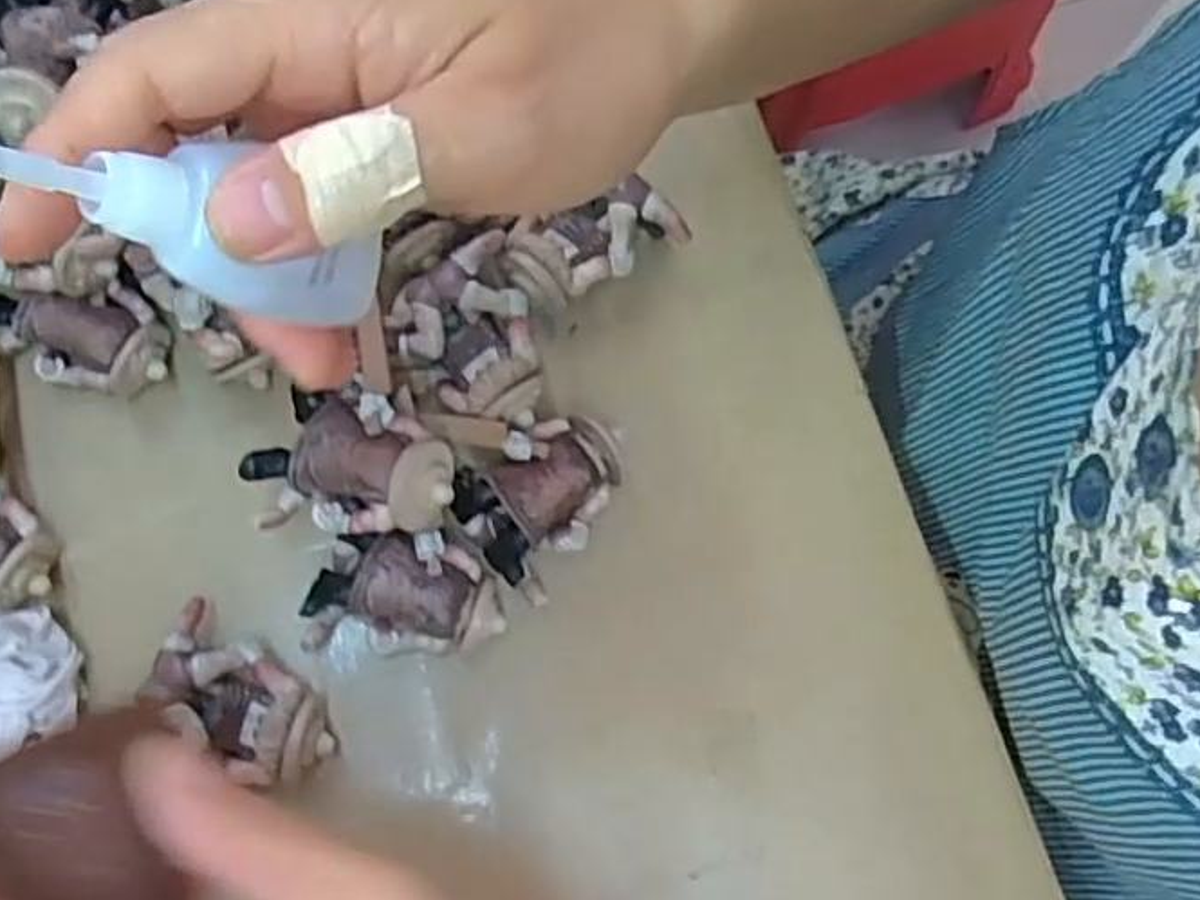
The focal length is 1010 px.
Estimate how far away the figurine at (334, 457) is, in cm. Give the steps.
Edge pixels: (240, 462), (456, 477)
Real size ≈ 6.5 cm
Size in the image = √((456 - 240)² + (477 - 462)²) = 217 px
Distance from the camera = focal length × real size / size in the image = 1010 × 6.5 / 217 = 30.3 cm
